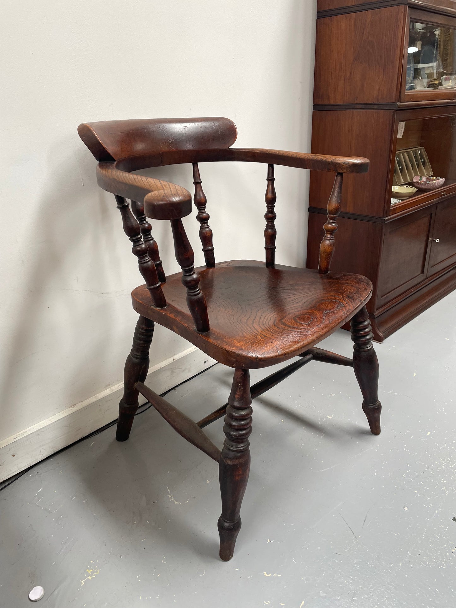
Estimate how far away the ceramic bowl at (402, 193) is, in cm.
183.4
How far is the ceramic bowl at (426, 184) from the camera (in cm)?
194.7
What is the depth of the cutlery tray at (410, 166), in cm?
193.4
